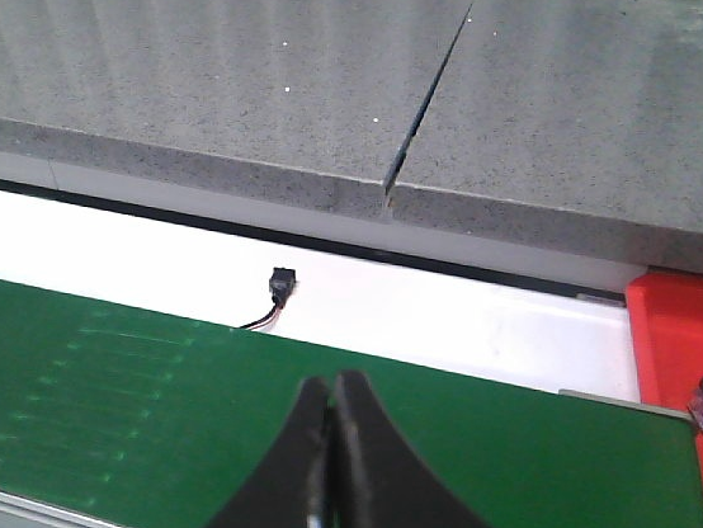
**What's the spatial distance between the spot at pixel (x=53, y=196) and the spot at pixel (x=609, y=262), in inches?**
22.0

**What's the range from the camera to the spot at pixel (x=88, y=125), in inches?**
23.4

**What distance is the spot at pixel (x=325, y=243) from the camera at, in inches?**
24.0

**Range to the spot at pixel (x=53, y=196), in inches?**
26.3

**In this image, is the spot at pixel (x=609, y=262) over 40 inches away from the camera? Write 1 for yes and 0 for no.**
0

